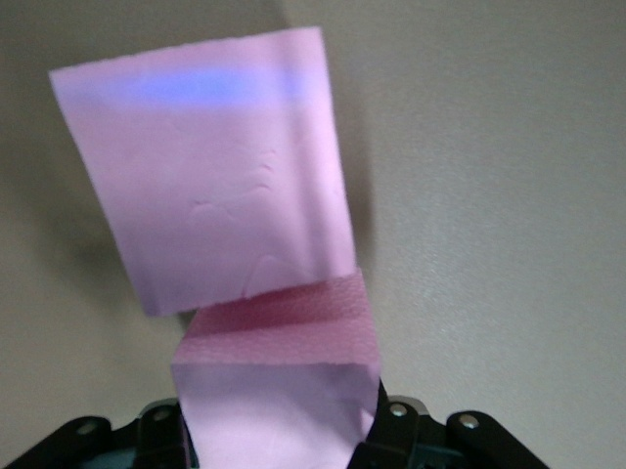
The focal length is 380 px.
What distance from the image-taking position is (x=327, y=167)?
9.2cm

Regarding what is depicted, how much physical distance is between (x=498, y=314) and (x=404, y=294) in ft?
0.150

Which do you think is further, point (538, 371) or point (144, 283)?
point (538, 371)

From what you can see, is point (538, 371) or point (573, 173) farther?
point (538, 371)

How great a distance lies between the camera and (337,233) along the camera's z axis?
9.8 centimetres

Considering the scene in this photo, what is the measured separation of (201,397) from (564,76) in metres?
0.166

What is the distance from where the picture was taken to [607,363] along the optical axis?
184 mm

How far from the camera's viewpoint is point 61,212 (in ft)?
0.515

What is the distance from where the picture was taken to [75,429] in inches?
4.03

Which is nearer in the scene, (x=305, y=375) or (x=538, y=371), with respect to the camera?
(x=305, y=375)

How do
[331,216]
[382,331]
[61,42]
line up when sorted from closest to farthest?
1. [331,216]
2. [61,42]
3. [382,331]

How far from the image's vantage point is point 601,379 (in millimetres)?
188

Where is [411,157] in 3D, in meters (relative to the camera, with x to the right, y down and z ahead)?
(0.038, -0.031, 0.149)

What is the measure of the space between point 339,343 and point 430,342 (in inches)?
3.40

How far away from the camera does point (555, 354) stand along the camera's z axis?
18.2cm

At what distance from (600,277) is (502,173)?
0.070 m

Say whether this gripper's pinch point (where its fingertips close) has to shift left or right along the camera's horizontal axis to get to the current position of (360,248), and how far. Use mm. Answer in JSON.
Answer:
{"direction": "right", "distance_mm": 30}

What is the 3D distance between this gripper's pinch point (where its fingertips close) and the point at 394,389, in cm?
6.0

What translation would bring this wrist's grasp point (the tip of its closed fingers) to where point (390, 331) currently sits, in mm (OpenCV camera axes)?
(46, -15, 14)

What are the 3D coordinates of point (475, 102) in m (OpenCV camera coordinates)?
(0.060, -0.050, 0.141)

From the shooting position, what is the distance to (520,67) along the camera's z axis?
137 millimetres

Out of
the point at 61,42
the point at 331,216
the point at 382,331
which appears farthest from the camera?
the point at 382,331

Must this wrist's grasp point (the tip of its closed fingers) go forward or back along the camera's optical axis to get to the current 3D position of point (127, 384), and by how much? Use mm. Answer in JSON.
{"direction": "forward", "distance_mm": 24}

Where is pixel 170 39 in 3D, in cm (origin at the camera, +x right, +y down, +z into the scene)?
(-5.1, -7.0, 13.3)

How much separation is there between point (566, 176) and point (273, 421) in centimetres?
14.4

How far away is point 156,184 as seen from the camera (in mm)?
92

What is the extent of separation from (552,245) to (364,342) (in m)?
0.104
